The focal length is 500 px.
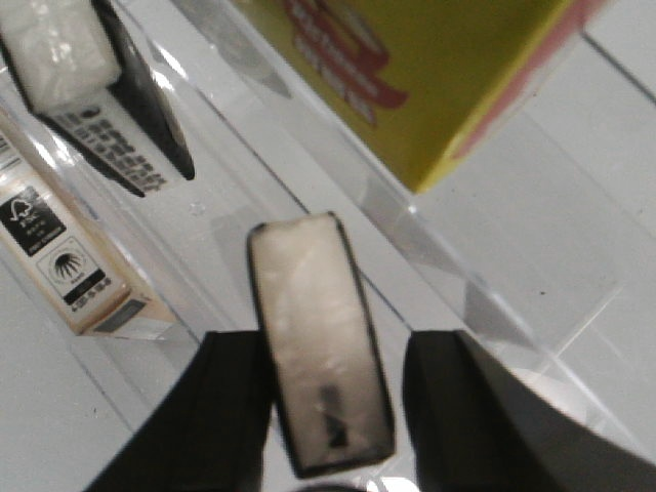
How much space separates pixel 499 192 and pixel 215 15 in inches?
7.39

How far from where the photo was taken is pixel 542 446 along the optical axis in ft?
0.251

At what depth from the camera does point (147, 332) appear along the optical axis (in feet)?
0.751

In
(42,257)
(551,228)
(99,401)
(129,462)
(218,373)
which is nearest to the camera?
(129,462)

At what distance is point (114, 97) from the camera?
13.1 cm

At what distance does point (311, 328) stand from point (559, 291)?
0.685 feet

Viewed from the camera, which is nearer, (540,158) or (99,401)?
(99,401)

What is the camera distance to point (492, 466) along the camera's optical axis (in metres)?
0.080

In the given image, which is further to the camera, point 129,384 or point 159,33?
point 159,33

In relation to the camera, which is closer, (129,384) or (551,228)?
(129,384)

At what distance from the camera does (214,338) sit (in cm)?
11.3

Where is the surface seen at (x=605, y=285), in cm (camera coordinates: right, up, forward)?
(15.0, -2.7, 27.2)

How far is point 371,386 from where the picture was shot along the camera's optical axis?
102mm

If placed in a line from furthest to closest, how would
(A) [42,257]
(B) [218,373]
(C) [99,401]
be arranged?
1. (C) [99,401]
2. (A) [42,257]
3. (B) [218,373]

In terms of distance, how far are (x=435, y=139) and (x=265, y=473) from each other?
19.6cm

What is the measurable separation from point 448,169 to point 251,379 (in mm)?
74

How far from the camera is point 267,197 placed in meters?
0.268

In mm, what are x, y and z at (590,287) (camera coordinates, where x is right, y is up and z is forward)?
(142, -28, 271)

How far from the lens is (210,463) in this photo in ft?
0.259

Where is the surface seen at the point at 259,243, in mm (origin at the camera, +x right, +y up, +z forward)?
(-14, -2, 108)

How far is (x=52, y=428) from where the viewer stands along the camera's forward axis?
0.790 feet

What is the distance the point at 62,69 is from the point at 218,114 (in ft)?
0.512
